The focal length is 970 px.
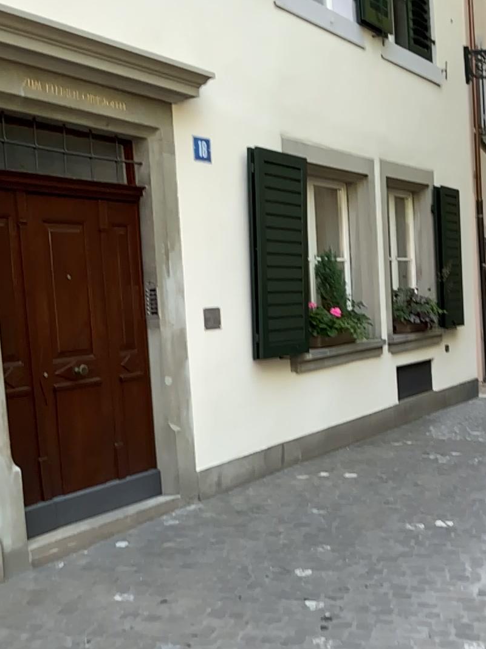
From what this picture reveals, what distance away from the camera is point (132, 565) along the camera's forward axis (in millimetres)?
4938

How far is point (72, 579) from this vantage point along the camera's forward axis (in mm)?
4761

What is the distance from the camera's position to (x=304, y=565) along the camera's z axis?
485 centimetres

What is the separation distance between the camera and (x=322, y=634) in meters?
3.94

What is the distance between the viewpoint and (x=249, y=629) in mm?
4021
